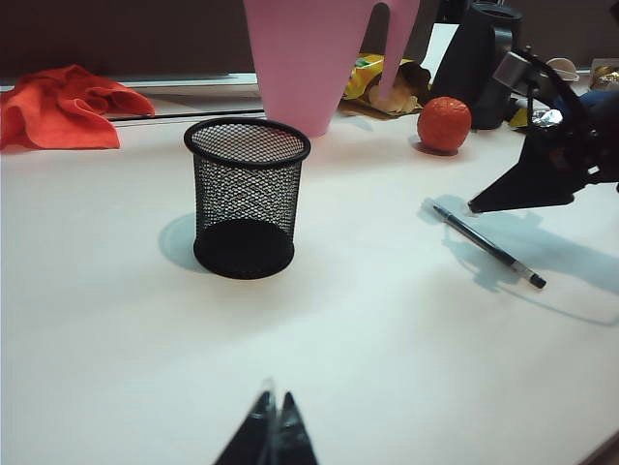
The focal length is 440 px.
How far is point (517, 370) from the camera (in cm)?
29.7
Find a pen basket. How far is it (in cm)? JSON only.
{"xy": [247, 199], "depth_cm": 30.6}
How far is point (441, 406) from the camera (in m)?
0.265
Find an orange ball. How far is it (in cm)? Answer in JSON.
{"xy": [444, 122], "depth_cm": 57.8}
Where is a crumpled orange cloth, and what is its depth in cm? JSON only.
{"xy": [61, 106], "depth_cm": 52.7}
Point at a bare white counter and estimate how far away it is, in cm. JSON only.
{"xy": [387, 368], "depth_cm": 28.3}
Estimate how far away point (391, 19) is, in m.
0.543
